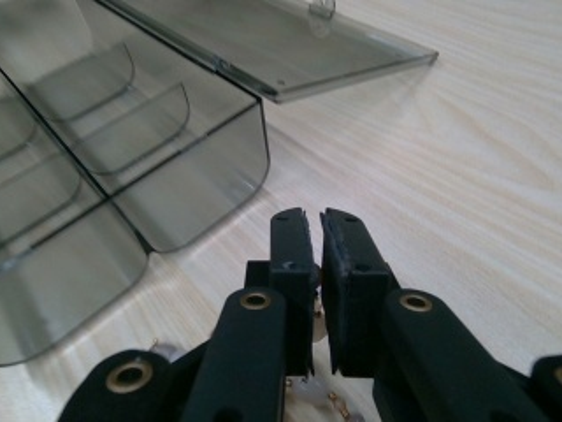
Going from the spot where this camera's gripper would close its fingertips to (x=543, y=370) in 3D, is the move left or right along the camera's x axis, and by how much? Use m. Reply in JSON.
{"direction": "right", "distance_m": 0.030}

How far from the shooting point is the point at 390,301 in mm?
68

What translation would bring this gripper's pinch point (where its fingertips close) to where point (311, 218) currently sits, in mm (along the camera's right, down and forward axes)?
(5, -3, 45)

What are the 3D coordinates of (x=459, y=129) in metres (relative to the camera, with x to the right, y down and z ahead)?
(0.084, -0.039, 0.181)

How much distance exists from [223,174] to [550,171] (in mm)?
136

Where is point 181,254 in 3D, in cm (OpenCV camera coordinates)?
(-4.0, 1.7, 15.4)

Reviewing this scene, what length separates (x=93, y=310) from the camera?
14.0 centimetres

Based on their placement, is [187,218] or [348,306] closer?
[348,306]

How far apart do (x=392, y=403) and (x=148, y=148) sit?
0.548 feet

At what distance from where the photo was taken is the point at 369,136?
184 mm

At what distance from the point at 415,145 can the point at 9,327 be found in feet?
0.567

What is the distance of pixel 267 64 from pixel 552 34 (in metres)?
0.165

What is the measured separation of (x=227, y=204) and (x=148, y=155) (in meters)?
0.059

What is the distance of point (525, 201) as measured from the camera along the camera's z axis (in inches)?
6.04

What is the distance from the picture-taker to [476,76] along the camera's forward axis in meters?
0.204

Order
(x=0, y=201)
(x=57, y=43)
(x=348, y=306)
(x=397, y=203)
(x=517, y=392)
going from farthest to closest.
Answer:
(x=57, y=43), (x=0, y=201), (x=397, y=203), (x=348, y=306), (x=517, y=392)

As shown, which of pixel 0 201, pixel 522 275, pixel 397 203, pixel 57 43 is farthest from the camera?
pixel 57 43

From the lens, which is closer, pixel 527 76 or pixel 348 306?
pixel 348 306

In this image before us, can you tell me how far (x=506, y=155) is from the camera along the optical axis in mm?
169

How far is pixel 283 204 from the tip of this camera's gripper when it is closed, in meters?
0.053

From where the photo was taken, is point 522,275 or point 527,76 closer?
point 522,275

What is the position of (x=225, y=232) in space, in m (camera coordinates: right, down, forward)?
(-0.023, 0.009, 0.158)

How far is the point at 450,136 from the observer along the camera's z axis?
0.587 ft

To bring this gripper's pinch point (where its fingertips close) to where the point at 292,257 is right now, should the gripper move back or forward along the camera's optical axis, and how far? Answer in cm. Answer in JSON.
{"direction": "back", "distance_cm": 3.4}

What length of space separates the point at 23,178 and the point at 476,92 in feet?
0.770

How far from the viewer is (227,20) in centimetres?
26.9

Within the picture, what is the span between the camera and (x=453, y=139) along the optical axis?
17.8 cm
